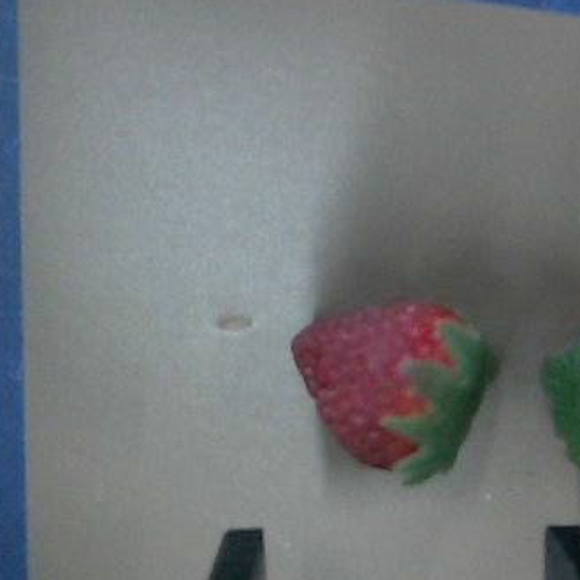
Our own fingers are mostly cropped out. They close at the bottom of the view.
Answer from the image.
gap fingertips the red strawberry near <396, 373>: 2 inches.
